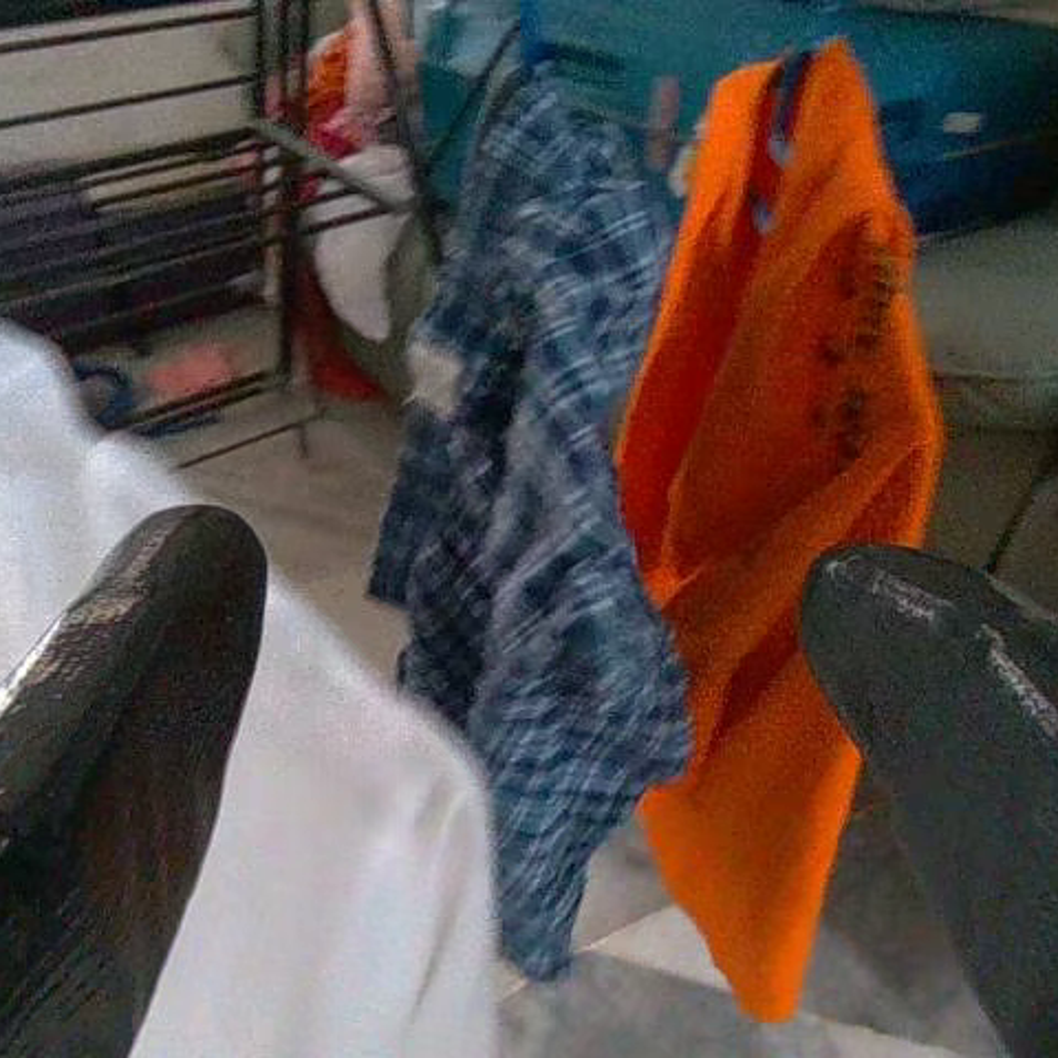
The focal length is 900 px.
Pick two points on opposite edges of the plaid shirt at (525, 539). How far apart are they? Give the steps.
True size: about 44.5 cm
Endpoints: (505, 101), (545, 975)
Size in pixels = sqrt((545 - 505)^2 + (975 - 101)^2) = 875 px
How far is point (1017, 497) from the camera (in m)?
0.658
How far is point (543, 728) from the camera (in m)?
0.400
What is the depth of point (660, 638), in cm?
38.8
